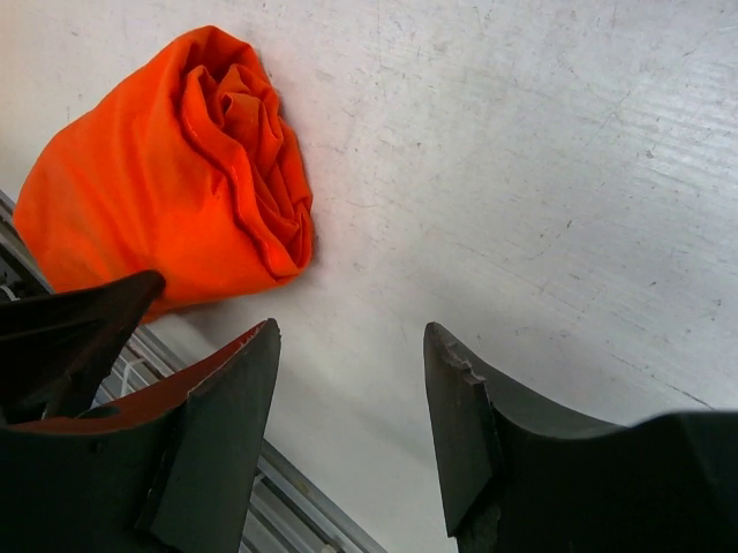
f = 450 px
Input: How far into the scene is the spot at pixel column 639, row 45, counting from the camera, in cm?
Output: The depth is 14.7 centimeters.
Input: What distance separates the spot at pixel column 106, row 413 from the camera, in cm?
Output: Approximately 7.5 centimeters.
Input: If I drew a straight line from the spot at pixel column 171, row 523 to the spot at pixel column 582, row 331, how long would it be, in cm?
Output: 15.0 centimeters
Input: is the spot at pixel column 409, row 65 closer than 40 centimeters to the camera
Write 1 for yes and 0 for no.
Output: 1
